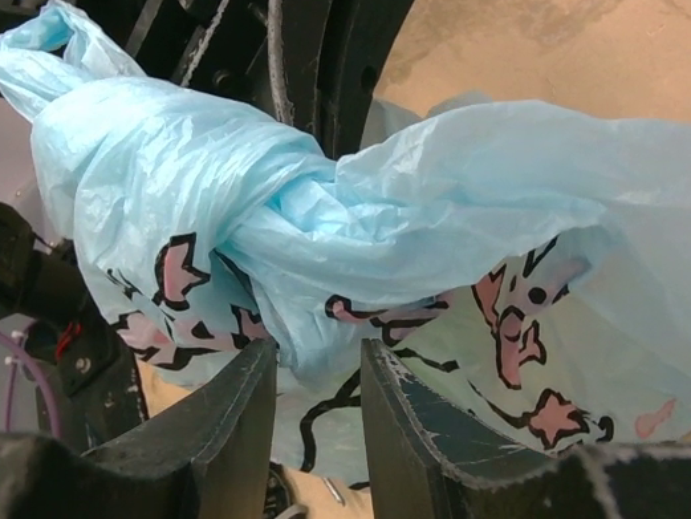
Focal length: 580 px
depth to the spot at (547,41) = 15 inches
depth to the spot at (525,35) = 16 inches
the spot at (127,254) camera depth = 5 inches
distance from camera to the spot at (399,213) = 5 inches
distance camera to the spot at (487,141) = 5 inches
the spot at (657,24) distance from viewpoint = 14 inches
